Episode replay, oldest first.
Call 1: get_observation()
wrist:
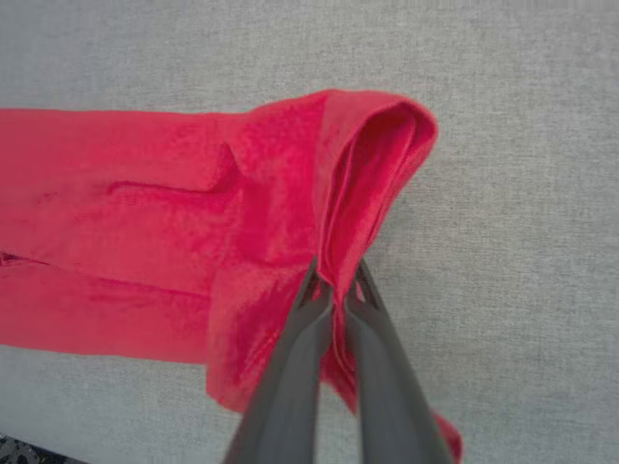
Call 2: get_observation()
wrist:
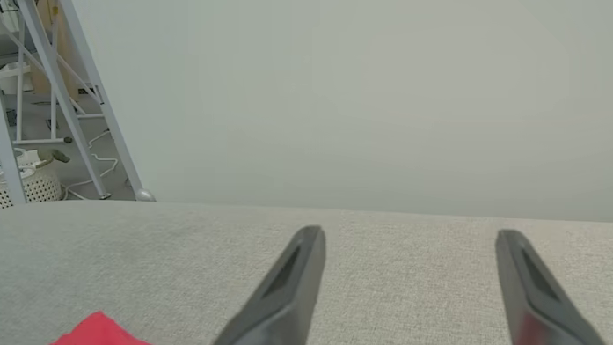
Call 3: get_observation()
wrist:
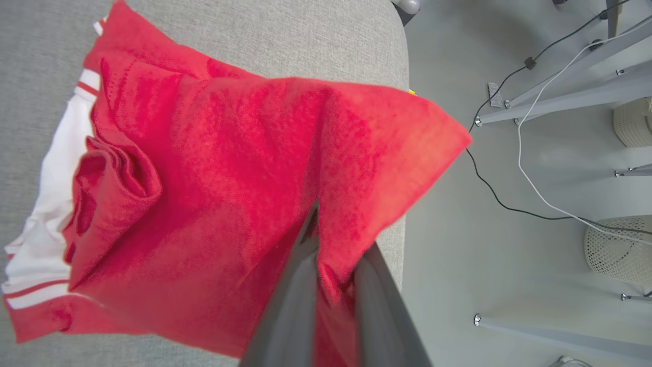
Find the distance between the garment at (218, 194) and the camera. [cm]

12.4

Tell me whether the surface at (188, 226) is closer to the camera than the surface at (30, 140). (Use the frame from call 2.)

yes

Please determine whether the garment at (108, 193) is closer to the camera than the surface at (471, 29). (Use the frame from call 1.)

no

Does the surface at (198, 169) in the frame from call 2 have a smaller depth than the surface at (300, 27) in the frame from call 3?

no

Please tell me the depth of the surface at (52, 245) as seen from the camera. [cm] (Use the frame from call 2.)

51.0

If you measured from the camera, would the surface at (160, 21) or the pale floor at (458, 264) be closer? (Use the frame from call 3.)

surface at (160, 21)

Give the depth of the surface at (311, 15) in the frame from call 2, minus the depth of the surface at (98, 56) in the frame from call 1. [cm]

43.5

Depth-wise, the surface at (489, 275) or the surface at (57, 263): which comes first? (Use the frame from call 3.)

surface at (57, 263)

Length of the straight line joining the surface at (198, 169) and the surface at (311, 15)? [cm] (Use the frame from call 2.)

38.1

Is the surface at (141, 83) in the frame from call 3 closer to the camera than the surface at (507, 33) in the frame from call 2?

yes

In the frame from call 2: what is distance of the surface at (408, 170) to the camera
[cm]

66.4

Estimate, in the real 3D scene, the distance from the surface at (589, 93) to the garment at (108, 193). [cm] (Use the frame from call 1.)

25.2

